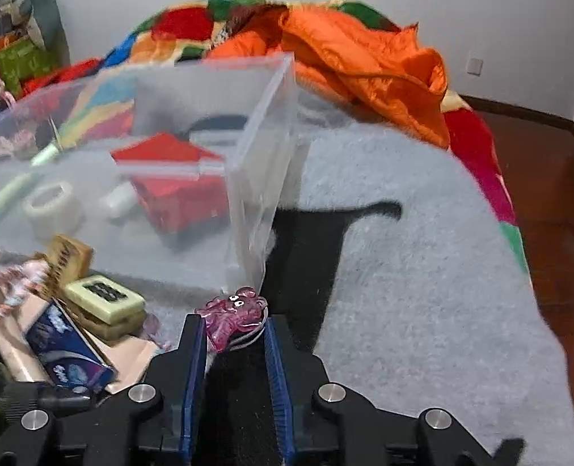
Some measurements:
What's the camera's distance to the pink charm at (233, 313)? 13cm
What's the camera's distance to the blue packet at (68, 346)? 12cm
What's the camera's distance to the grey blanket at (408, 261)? 18cm
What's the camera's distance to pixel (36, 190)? 14cm
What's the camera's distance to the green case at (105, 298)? 14cm
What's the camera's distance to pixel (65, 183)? 14cm
